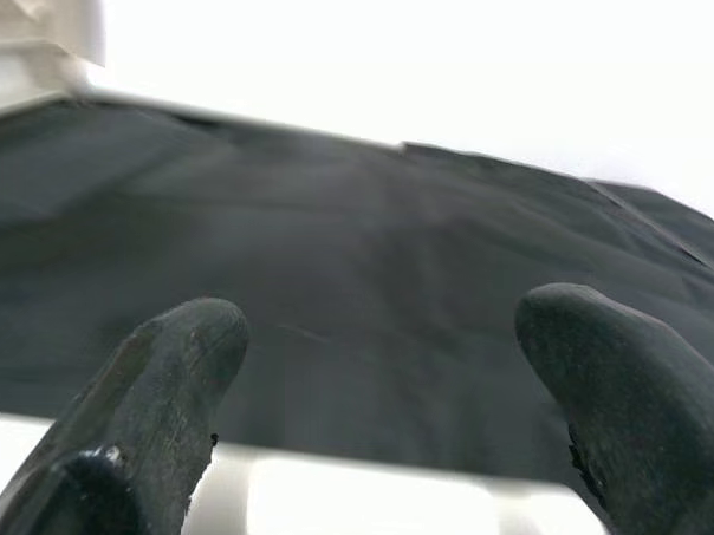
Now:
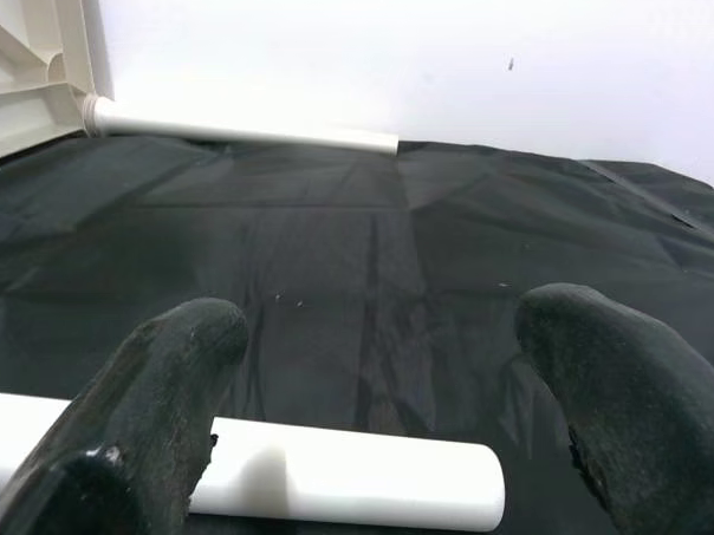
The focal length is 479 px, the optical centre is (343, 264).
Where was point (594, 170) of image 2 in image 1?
[600, 193]
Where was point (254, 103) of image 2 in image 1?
[256, 86]
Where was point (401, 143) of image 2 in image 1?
[408, 146]
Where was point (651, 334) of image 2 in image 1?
on the gripper
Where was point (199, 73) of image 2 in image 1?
[199, 48]
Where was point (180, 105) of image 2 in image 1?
[175, 80]
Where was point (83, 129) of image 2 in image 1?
[65, 94]
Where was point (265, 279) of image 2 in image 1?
[265, 292]
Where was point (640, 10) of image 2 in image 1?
[668, 32]
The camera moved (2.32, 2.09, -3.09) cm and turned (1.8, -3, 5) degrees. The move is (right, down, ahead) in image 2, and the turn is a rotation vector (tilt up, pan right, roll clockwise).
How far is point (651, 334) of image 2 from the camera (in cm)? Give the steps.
In image 1: it moves with the camera, so can't triangulate
Depth by eye ≈ 7.1 cm
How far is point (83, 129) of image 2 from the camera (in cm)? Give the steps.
In image 1: (65, 94)
Lens distortion: small
With the camera's turn undone = (65, 94) rotated by (-1.8, 3, -5) degrees = (88, 138)
Disparity in y = 138 - 129 = 9 px, too small to triangulate
Depth by eye ≈ 61.1 cm
